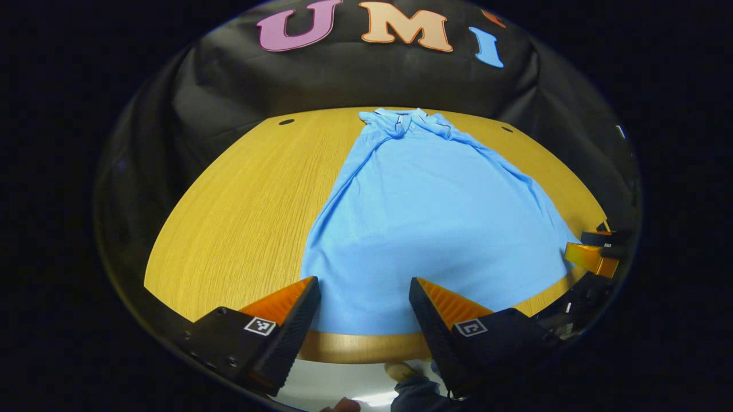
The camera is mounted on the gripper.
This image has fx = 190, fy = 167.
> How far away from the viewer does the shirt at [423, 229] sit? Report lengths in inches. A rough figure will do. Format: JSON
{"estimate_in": 7}
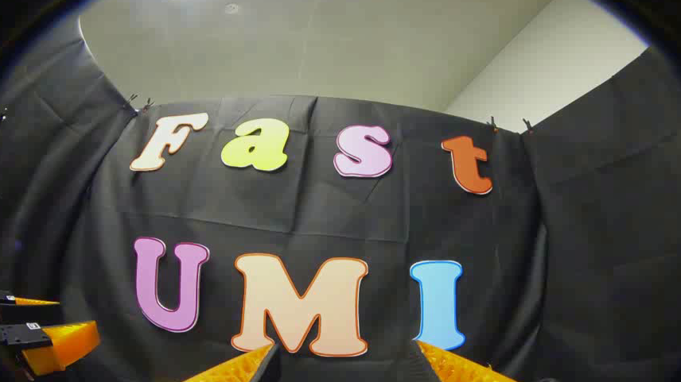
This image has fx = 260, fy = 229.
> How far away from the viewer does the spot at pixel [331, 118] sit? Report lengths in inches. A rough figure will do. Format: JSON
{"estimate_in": 39}
